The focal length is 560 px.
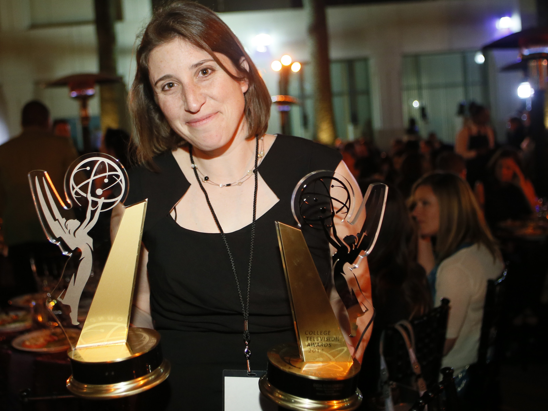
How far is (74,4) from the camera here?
1496 cm

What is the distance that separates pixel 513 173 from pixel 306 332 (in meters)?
5.17

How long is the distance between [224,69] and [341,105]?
1478 centimetres

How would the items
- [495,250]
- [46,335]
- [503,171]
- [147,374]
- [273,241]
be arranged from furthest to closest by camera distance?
[503,171] → [495,250] → [46,335] → [273,241] → [147,374]

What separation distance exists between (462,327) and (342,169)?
167 centimetres

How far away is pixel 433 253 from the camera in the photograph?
3764 millimetres

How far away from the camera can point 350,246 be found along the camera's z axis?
107 centimetres

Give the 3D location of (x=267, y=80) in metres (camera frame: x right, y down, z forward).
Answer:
(-0.15, -2.86, 12.95)

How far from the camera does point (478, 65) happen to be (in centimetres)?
1567

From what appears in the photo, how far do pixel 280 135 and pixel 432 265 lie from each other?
201cm

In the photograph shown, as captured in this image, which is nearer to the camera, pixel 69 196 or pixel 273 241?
pixel 69 196

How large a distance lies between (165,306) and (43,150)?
3.25 meters

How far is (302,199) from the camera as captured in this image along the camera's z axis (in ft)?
3.56

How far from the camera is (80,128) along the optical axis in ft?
45.0

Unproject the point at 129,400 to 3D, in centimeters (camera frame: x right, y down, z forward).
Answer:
(-35, 48, 135)

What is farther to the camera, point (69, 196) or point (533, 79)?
point (533, 79)

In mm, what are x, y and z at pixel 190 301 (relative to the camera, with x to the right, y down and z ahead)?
(-193, 222, 1289)

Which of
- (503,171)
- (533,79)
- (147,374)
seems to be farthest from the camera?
(533,79)

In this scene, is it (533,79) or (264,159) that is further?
(533,79)

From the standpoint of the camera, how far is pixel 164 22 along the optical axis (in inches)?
46.7

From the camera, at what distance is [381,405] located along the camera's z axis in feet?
5.10

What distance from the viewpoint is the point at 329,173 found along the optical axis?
1067 mm

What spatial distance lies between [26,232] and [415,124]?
33.5ft
